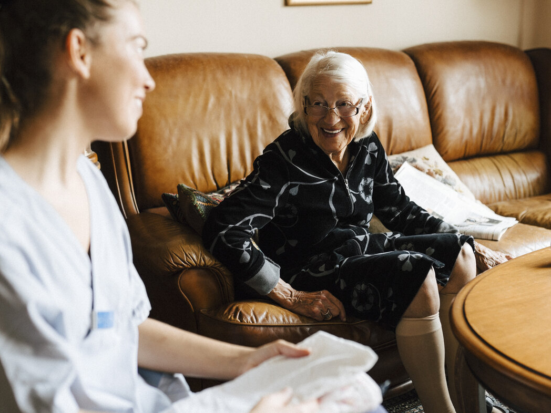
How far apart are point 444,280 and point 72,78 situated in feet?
4.22

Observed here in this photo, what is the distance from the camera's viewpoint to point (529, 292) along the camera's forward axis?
1.45m

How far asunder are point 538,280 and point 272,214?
735 millimetres

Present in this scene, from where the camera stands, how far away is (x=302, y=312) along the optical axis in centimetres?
164

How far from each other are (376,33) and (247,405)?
8.91 feet

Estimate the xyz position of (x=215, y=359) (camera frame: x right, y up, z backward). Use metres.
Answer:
(-0.10, -0.25, -0.95)

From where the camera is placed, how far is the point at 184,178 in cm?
218

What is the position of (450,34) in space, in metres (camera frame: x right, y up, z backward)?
(1.02, 1.01, -3.43)

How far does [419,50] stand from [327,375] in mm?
2529

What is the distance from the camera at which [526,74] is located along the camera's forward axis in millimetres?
3285

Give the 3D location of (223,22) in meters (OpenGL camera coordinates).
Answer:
(-0.24, 0.85, -2.65)

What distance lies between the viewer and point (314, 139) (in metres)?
1.78

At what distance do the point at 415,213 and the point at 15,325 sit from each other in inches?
60.8

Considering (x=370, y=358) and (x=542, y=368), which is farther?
(x=542, y=368)

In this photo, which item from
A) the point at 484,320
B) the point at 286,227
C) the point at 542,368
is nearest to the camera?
the point at 542,368

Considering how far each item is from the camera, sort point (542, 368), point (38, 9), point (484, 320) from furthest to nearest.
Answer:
point (484, 320) → point (542, 368) → point (38, 9)

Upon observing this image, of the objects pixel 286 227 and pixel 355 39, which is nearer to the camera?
pixel 286 227

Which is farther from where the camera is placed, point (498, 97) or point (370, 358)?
point (498, 97)

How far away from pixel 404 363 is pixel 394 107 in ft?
4.84

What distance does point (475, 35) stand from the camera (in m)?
3.54

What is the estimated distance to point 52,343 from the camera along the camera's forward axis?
2.19 ft

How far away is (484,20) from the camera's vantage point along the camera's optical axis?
3560mm

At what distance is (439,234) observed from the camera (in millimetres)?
1817
